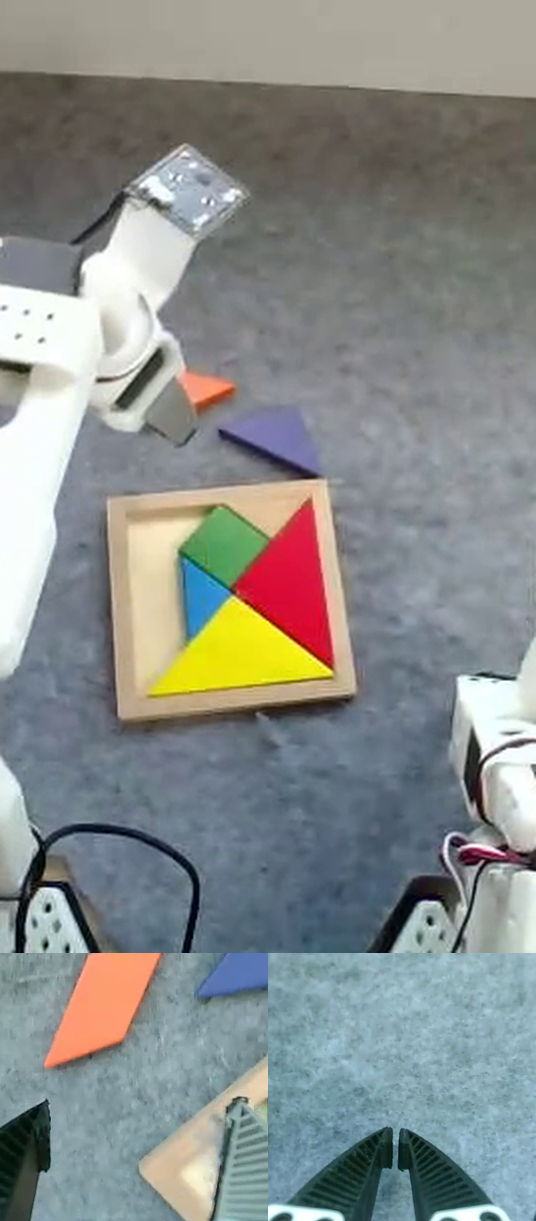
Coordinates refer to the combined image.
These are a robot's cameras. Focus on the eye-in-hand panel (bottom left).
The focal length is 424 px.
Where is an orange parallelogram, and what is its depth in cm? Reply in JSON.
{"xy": [112, 993], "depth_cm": 16.2}
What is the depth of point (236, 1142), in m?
0.104
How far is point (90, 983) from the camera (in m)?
0.163
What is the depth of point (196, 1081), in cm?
17.3
